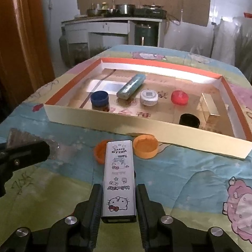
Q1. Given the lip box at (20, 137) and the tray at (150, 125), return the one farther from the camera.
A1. The tray is further away.

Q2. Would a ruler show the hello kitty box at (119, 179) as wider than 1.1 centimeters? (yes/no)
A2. Yes

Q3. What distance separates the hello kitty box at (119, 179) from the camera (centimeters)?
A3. I'd say 13 centimeters.

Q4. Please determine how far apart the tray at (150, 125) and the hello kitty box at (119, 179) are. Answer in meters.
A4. Just about 0.09 meters.

